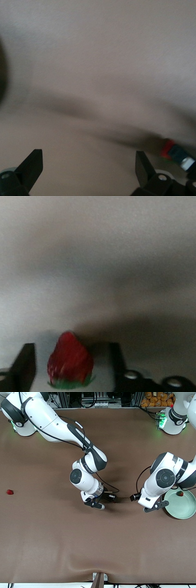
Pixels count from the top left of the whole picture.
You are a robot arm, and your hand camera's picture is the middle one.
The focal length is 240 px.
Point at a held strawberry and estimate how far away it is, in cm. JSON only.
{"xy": [70, 363], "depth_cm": 15.5}
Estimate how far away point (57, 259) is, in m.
0.17
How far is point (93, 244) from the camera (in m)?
0.15
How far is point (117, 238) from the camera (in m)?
0.14
